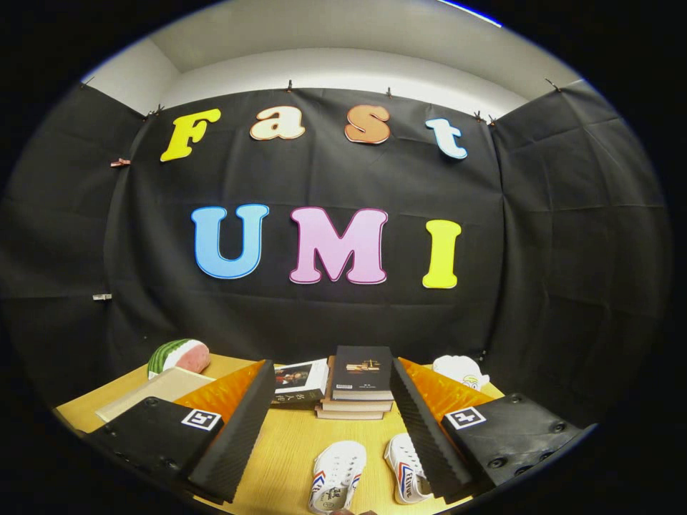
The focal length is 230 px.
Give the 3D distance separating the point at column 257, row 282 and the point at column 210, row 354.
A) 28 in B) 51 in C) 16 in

C

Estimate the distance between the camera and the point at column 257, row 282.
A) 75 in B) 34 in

B

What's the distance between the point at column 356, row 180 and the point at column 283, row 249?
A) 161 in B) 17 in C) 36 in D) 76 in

B

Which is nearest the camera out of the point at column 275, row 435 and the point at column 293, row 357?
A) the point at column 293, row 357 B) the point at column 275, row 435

B

